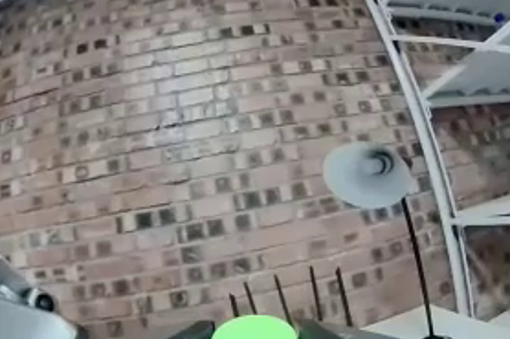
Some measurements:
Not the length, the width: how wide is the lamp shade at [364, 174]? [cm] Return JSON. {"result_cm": 16}
